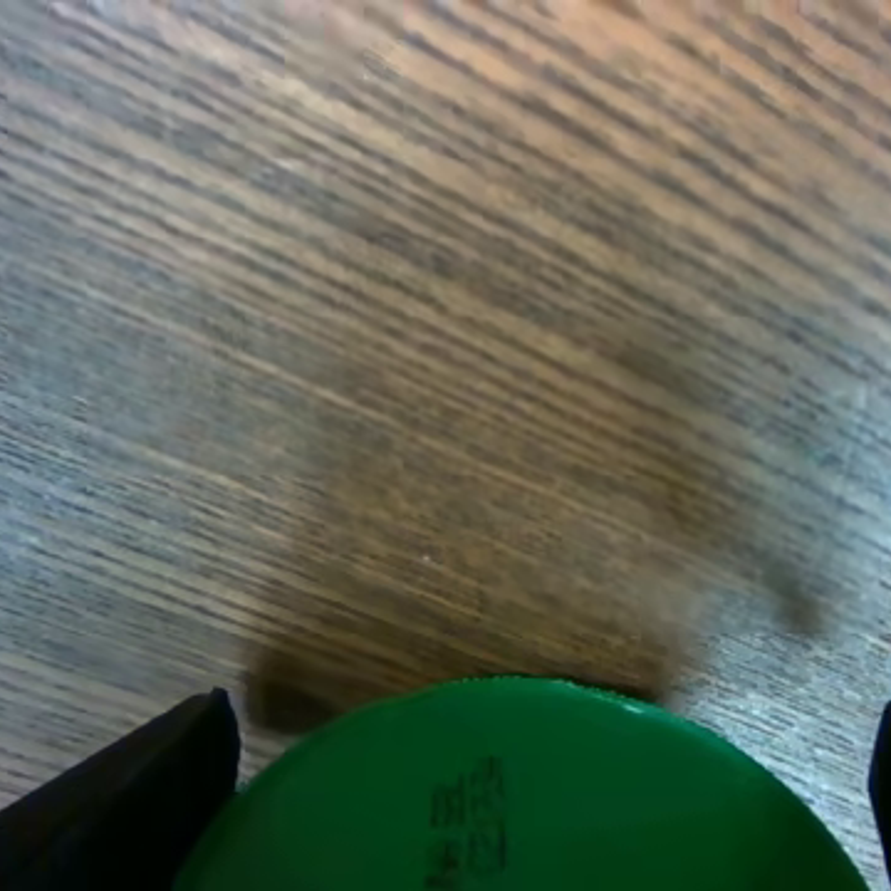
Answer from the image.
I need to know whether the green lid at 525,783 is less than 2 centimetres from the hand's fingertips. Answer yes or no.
Yes

